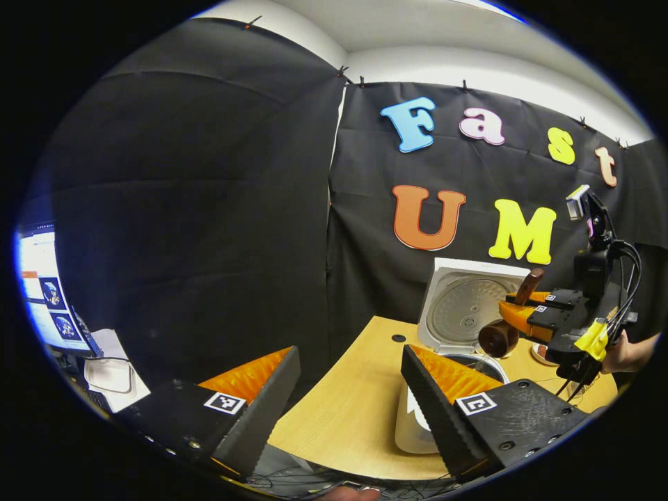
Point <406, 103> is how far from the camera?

around 81.2 cm

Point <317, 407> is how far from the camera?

around 38.1 cm

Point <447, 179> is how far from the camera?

around 82.1 cm

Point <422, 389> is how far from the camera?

around 9.2 cm

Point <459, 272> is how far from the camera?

around 35.6 cm

